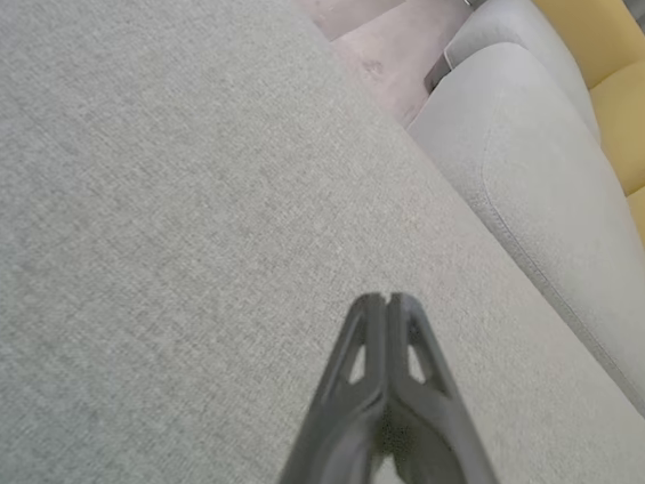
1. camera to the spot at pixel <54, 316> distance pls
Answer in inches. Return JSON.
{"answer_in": 6.0}
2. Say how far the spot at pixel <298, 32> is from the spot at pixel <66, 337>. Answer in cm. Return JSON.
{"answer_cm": 27.3}
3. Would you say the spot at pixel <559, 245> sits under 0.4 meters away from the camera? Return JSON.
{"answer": false}
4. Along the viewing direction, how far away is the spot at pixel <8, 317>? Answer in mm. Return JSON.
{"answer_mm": 146}
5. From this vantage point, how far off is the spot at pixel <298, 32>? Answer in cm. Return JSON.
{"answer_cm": 36.8}
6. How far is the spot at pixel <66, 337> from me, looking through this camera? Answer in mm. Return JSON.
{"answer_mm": 153}
